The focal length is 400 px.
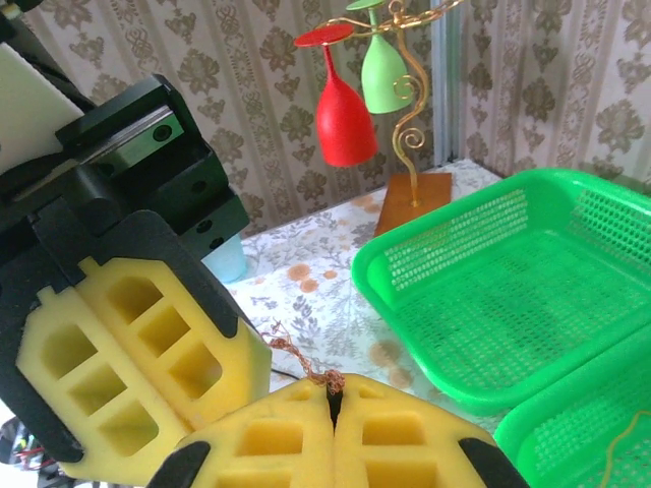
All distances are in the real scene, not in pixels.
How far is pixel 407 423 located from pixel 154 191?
101 mm

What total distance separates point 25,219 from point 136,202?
0.031 m

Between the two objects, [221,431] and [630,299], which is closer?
[221,431]

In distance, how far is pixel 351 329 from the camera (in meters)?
0.544

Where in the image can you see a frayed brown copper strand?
(296,358)

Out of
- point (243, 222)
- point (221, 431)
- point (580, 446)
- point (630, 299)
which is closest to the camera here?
point (221, 431)

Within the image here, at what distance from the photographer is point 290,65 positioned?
70.1cm

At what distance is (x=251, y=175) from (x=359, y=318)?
384 mm

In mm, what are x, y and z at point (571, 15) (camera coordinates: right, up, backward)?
(329, 309, -533)

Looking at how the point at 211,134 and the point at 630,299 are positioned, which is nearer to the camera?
the point at 630,299

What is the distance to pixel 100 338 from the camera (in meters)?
0.092

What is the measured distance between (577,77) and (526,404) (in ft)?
1.555

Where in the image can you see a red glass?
(341, 102)

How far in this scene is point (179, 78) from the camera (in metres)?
0.649

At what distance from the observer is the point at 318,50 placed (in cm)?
70.4

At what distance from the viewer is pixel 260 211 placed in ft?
2.736

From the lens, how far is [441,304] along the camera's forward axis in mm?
543

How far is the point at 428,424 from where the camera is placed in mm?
68

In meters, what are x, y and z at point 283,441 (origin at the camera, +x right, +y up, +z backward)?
(-0.008, -0.037, -0.073)
